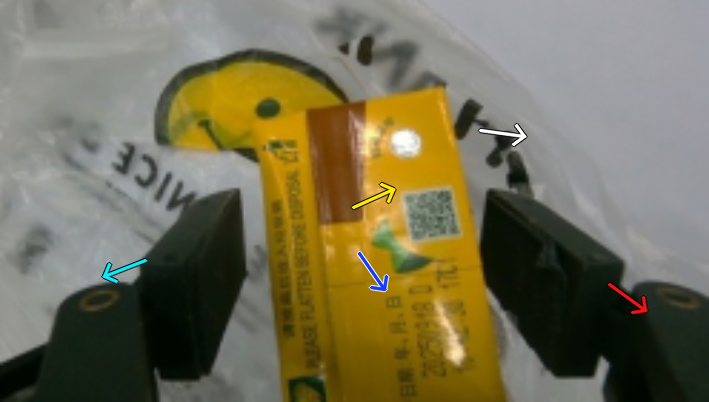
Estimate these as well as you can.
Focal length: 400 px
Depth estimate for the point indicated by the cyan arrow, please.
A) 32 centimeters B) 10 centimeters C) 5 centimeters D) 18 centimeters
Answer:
D)
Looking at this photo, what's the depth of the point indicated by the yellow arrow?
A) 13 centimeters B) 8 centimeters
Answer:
B)
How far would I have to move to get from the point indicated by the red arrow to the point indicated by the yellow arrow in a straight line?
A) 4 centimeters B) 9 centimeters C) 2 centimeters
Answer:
A)
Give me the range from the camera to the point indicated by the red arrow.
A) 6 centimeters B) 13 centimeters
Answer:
A)
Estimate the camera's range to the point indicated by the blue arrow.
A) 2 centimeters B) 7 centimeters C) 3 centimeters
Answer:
B)
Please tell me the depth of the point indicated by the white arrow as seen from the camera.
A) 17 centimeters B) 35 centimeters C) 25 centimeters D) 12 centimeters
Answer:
A)
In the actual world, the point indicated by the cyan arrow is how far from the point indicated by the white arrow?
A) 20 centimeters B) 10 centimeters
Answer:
A)
